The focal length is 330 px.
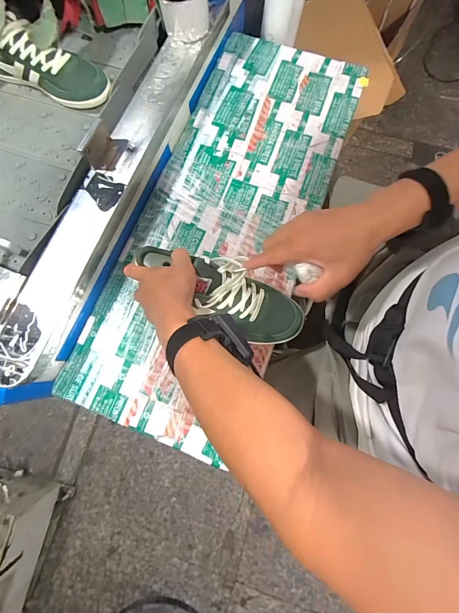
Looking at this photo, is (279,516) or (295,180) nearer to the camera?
(279,516)

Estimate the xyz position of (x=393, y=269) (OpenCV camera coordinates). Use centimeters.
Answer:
(26.4, -6.3, 52.7)

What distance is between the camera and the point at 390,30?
1.11 metres

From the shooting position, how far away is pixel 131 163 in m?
0.54

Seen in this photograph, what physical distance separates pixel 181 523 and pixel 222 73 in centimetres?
133.4

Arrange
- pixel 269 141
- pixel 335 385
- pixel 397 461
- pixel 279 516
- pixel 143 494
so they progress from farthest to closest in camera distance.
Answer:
pixel 143 494 > pixel 269 141 > pixel 335 385 > pixel 397 461 > pixel 279 516

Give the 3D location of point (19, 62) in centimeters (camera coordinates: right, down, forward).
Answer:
(-38.5, -44.6, 54.2)

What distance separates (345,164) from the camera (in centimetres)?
138.0

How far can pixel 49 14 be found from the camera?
1.688 feet

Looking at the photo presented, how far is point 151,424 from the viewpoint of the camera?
545 mm

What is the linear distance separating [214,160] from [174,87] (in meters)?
0.15

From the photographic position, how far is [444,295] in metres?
0.31

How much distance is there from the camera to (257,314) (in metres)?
0.52

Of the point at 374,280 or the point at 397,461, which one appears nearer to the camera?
the point at 397,461

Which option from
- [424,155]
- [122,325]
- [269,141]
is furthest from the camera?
[424,155]

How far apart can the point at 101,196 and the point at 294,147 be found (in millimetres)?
386

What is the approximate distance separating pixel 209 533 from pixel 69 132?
1.25 metres

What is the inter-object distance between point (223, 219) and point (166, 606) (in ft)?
4.01

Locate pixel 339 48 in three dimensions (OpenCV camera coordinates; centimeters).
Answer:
(35.9, -84.8, 98.6)

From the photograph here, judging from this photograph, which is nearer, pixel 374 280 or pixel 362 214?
pixel 362 214

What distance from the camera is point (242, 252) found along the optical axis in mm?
592

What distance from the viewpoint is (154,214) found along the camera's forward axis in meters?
0.60

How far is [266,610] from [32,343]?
1.17 metres
